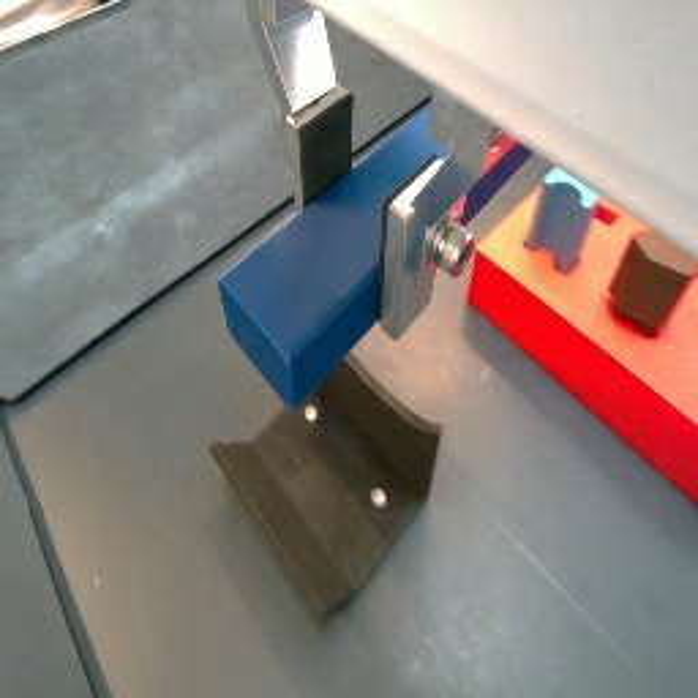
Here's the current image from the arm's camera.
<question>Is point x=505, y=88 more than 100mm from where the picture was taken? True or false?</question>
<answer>False.</answer>
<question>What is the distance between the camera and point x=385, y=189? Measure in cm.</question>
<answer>Close to 14.0cm.</answer>
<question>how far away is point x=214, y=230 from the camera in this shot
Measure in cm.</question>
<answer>I'd say 44.9cm.</answer>
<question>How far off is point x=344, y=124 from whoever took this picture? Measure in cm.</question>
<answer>I'd estimate 13.4cm.</answer>
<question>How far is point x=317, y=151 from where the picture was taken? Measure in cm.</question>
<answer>About 13.4cm.</answer>
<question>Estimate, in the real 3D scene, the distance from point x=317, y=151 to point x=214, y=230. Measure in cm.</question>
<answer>About 34.3cm apart.</answer>
